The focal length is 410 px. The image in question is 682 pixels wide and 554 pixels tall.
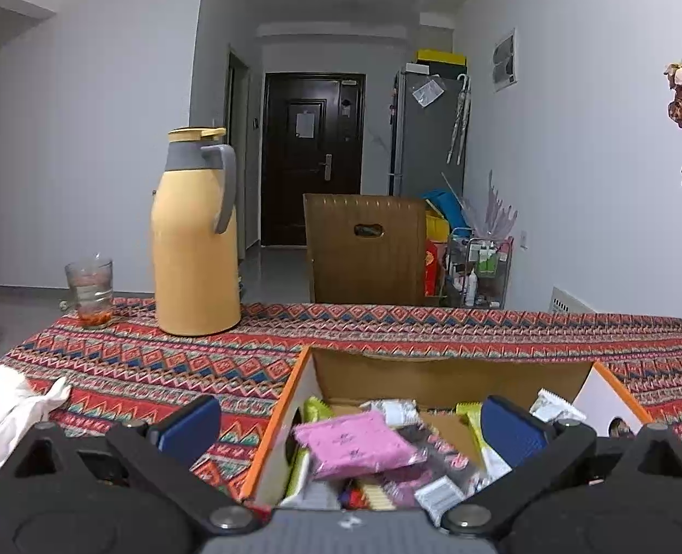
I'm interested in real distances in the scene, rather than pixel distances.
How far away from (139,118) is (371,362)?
9.092 feet

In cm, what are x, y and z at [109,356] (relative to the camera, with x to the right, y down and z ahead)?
(-32.5, 10.7, 49.8)

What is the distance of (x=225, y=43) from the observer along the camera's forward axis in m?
2.95

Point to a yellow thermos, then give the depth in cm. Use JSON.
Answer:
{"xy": [195, 240], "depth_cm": 55.4}

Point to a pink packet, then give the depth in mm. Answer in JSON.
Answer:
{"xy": [356, 444], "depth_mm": 259}

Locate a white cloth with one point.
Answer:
(4,420)

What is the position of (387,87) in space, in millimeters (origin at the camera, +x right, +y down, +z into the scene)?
(530, -2251, 4453)

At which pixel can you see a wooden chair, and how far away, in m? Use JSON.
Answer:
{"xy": [367, 248], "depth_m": 1.238}

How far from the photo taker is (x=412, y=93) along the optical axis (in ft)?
9.33

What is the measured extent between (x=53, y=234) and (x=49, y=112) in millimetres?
978

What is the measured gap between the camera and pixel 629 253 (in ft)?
3.47

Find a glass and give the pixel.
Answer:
(90,286)

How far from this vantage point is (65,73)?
231.2 centimetres

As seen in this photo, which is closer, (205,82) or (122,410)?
(122,410)

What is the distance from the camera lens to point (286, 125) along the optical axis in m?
4.60

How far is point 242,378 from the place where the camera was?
0.47 meters

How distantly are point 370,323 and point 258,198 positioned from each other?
432.0cm

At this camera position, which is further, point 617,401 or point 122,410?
point 122,410

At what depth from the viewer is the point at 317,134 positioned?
463.5 centimetres

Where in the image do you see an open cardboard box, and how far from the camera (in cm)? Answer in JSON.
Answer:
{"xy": [446, 379], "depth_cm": 40.7}

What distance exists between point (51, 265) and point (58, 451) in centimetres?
349.0

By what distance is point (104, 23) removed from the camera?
7.318 feet
